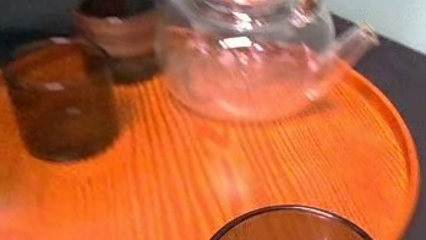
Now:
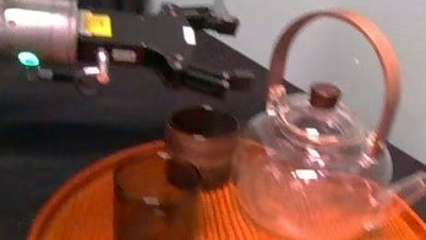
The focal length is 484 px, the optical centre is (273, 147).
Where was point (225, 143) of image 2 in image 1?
[144, 25]
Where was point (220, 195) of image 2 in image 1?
[149, 85]
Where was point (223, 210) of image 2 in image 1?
[152, 100]
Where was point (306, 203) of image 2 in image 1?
[242, 78]
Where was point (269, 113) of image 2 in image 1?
out of view
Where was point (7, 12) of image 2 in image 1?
out of view
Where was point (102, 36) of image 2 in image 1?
out of view
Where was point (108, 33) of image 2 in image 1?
out of view
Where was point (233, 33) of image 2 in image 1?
out of view
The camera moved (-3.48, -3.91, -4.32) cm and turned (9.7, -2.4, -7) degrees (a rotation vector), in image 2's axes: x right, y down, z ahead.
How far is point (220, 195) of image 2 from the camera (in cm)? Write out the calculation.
Same point in image 1: (149, 85)
Lens distortion: small
Corrected for the turn = (149, 85) rotated by (-9.7, 2.4, 7) degrees = (175, 154)
Shift in x = 175 - 220 = -45 px
Pixels from centre = 175 - 273 = -98 px
Depth = (focal length × move right - pixels from centre × move ahead) / shift = (484 × (-3.48) - (-98) × (-4.32)) / (-45) = (-1684.32 - 423.36) / (-45) = -2107.68 / (-45) = 46.8 cm
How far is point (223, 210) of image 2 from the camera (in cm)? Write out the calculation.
Same point in image 1: (152, 100)
Lens distortion: small
Corrected for the turn = (152, 100) rotated by (-9.7, 2.4, 7) degrees = (175, 169)
Shift in x = 175 - 223 = -48 px
Pixels from centre = 175 - 273 = -98 px
Depth = (focal length × move right - pixels from centre × move ahead) / shift = (484 × (-3.48) - (-98) × (-4.32)) / (-48) = (-1684.32 - 423.36) / (-48) = -2107.68 / (-48) = 43.9 cm
